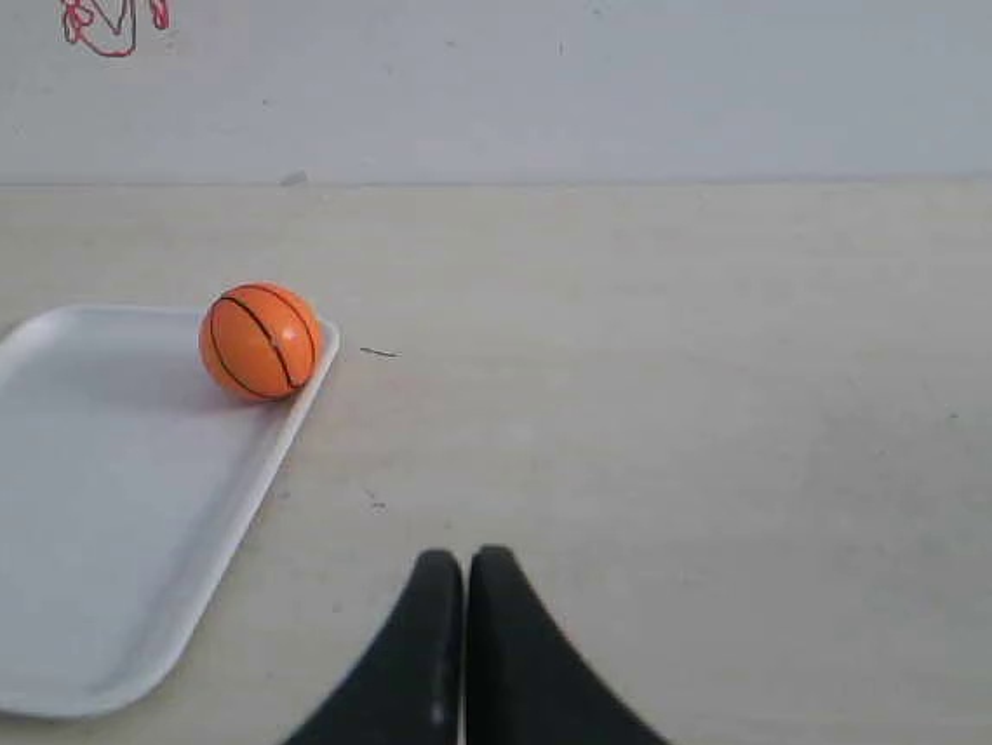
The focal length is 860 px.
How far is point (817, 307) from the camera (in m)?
0.502
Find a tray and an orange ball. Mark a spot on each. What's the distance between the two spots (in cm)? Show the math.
Tray: at (73, 524), depth ≈ 38.1 cm
Orange ball: at (260, 342), depth ≈ 41.2 cm
Offset in the image plane ≈ 11.1 cm
Depth offset = 41.2 - 38.1 = 3.1 cm
Straight-line distance = √(offset in the image plane² + depth offset²) = √(11.1² + 3.1²) = 11.5 cm
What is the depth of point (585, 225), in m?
0.605
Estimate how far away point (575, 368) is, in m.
0.463
